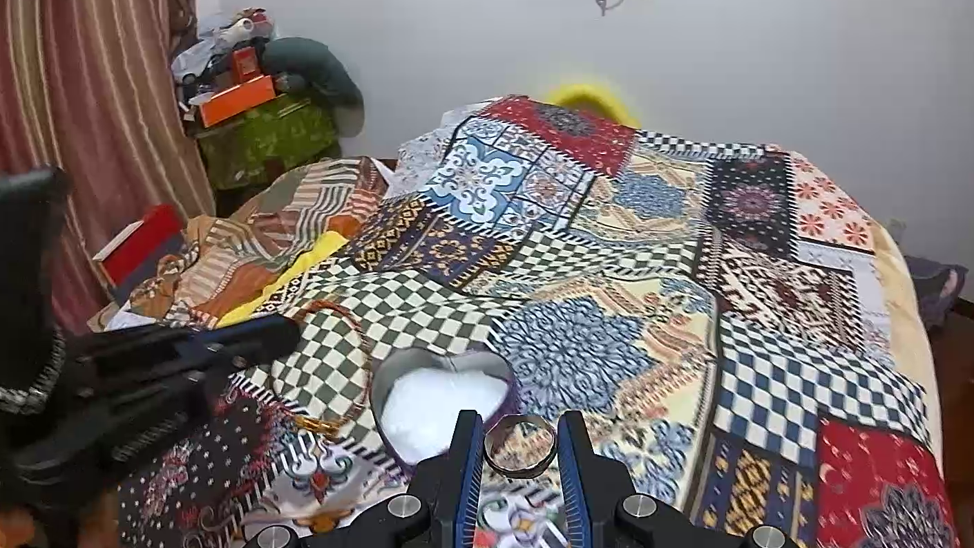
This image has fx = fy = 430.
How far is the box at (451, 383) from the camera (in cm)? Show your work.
Actual span: about 9.4 cm
Opposite edges: (376, 425), (500, 357)
Span in pixels = sqrt((500 - 376)^2 + (425 - 357)^2) = 141 px
Depth = focal length * actual span / span in pixels = 430 * 9.4 / 141 = 28.7 cm
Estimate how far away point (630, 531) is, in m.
0.07
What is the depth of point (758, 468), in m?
0.22
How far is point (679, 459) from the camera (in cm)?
21.7
